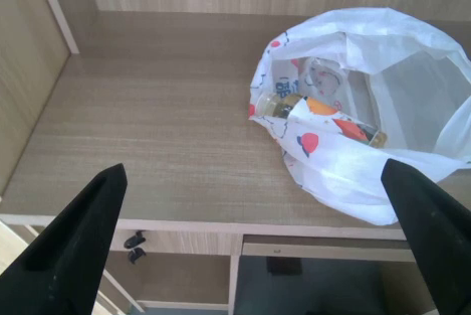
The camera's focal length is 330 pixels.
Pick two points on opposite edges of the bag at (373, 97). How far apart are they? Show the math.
True span ≈ 26.0 cm
Opposite edges: (288, 170), (446, 35)
Span in pixels = √((446 - 288)² + (170 - 35)²) = 208 px
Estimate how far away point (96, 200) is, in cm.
10.4
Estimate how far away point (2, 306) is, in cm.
7.1
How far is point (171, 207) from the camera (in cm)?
42.1
